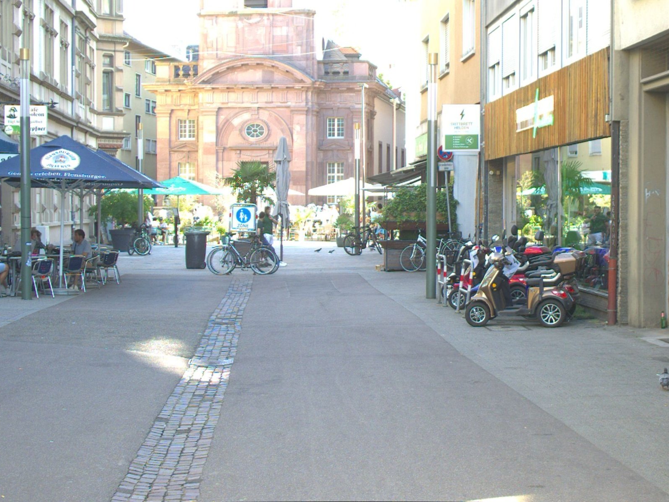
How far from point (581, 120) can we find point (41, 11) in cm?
2205

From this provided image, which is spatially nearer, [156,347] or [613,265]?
[156,347]

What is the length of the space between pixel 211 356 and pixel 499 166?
15.3 meters

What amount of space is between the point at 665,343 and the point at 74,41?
32.7 m

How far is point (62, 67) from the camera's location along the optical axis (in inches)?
1724

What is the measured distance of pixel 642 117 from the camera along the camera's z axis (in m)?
19.1

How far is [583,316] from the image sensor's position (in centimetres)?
2029

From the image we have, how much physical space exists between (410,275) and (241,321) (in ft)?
43.9

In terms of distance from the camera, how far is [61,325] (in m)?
20.4

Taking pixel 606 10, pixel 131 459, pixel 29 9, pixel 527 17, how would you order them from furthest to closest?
pixel 29 9, pixel 527 17, pixel 606 10, pixel 131 459

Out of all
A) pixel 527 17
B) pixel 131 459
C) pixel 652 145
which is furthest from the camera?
pixel 527 17

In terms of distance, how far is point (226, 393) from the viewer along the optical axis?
44.3 feet

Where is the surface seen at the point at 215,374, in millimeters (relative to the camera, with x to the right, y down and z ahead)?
(-1270, 1304, 15256)

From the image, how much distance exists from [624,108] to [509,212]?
38.1 feet

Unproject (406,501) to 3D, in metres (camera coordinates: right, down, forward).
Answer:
(0.40, 1.39, 8.01)

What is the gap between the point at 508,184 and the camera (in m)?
31.0

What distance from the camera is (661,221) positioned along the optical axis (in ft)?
61.6

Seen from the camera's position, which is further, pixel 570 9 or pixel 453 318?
pixel 570 9

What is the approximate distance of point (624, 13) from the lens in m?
19.3

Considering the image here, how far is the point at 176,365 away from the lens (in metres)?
15.7

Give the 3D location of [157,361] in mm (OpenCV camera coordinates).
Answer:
(-1972, 1222, 16001)

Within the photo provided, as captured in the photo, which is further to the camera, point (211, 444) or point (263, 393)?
point (263, 393)

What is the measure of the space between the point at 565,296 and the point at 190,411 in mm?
8739
